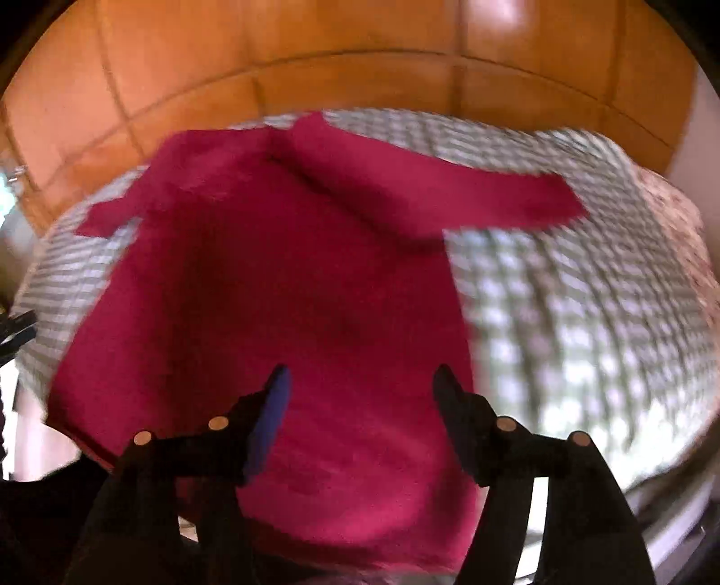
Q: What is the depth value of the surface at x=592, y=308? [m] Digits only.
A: 0.208
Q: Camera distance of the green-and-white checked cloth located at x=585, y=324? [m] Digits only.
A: 0.199
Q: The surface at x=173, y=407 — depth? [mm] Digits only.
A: 189
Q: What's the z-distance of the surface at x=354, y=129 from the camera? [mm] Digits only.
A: 426
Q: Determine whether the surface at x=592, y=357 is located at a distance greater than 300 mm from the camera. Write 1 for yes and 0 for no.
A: 0
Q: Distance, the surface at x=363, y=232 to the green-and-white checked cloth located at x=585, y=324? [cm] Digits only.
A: 24.5
